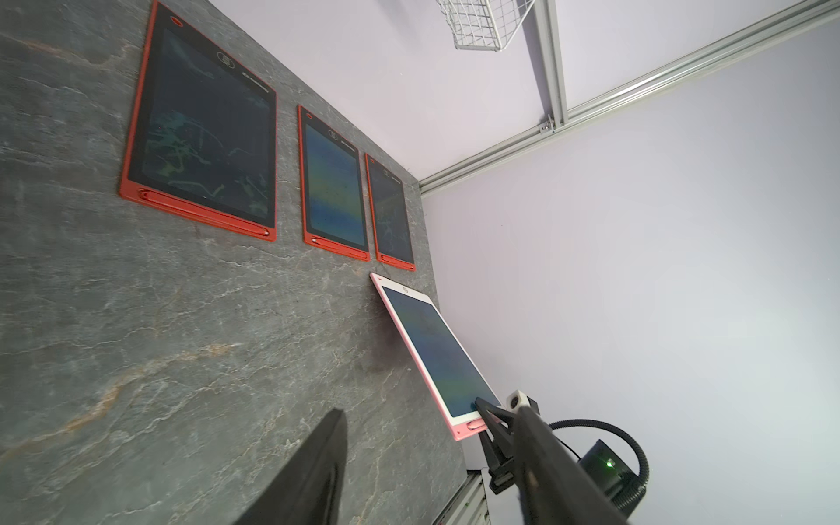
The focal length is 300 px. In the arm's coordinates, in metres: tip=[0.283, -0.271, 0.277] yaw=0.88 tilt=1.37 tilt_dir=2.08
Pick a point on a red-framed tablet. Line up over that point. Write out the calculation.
Red-framed tablet: at (199, 166)
Spot straight below the gripper: (81, 472)
Offset right in the image: about -0.049 m (as if seen from straight overhead; perspective puts the point's pixel right of the landing spot)
Offset up in the image: about 0.243 m
Image right, in the arm's axes = (cos(yaw), sin(yaw)) = (cos(0.88), sin(0.88)) = (0.637, 0.771)
Image up, in the arm's axes = (-sin(yaw), cos(yaw)) = (-0.771, 0.637)
Move = offset right * image right + offset up * image up = -0.049 * (0.637, 0.771) + 0.243 * (-0.771, 0.637) = (-0.219, 0.117) m
Target = tip + move = (0.283, -0.271) + (-0.219, 0.117) = (0.064, -0.154) m
Distance to move = sqrt((-0.219)^2 + 0.117^2) = 0.248 m
Lined up before the move (within 0.02 m)? 0.248 >= 0.02, so no
